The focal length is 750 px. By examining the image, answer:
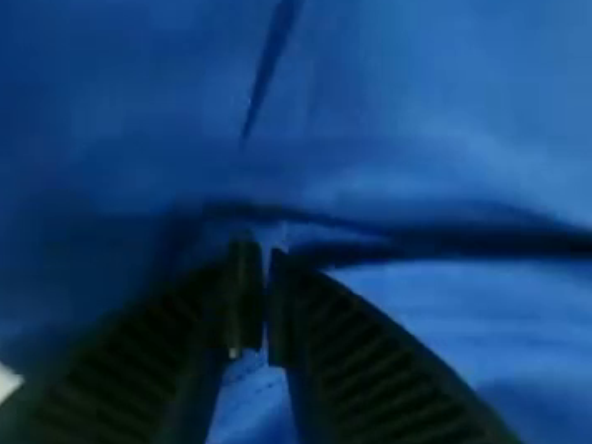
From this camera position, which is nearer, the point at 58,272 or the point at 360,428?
the point at 360,428

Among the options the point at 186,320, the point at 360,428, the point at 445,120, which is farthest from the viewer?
the point at 445,120

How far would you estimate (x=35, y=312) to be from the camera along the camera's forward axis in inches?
5.52

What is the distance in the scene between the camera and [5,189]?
13.4 centimetres

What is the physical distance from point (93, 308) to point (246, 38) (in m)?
0.057

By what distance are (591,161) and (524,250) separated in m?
0.021

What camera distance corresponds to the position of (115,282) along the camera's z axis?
0.140m

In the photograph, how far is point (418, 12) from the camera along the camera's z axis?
0.130m

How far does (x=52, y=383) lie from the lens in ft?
0.321

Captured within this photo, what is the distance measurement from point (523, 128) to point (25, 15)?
9.1cm

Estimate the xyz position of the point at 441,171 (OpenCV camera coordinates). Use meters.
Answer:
(0.026, -0.009, 0.135)

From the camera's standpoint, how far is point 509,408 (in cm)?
14.9

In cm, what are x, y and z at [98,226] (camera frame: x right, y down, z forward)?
(-3.6, 0.1, 13.6)

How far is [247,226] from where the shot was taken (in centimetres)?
13.8

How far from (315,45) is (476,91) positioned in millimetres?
30

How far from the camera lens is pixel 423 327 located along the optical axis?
144mm

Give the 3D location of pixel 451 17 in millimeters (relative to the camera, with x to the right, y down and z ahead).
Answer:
(28, -37, 131)

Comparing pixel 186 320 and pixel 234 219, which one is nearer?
pixel 186 320

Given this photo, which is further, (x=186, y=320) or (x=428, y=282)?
(x=428, y=282)

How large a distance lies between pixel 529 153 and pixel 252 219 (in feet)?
0.172

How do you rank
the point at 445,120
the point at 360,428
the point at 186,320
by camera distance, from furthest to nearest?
1. the point at 445,120
2. the point at 186,320
3. the point at 360,428

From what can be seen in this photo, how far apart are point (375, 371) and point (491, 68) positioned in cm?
6.2

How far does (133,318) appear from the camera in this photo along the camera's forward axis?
0.370 feet
